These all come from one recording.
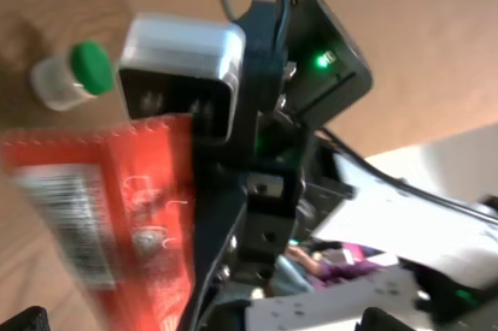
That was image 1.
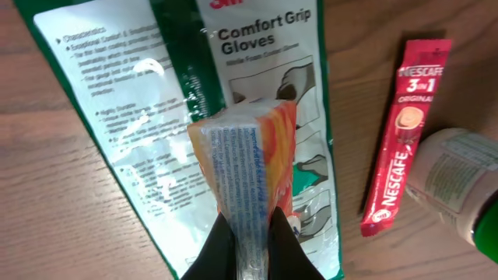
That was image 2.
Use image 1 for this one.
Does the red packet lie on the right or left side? Left
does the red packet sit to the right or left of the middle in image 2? Right
